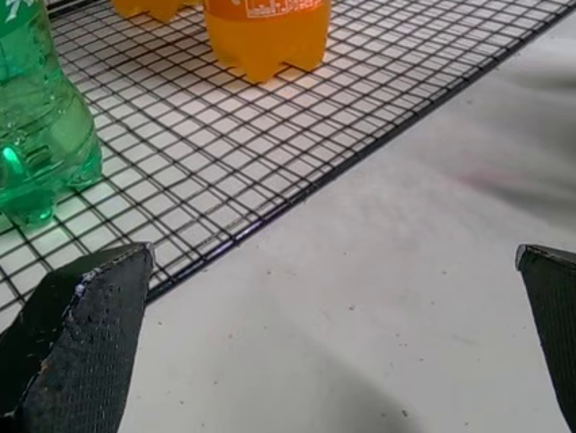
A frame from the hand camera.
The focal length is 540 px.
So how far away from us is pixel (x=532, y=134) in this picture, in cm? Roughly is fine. It's about 21 cm away.
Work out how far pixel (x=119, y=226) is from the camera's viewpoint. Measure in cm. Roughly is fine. Pixel (x=119, y=226) sits about 20 cm away.
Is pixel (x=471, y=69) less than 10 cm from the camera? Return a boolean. false
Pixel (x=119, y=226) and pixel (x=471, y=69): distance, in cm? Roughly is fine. Best guess: 18 cm.
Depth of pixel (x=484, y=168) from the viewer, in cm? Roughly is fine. About 20 cm.
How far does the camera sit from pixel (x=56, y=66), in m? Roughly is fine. The depth is 0.18 m.
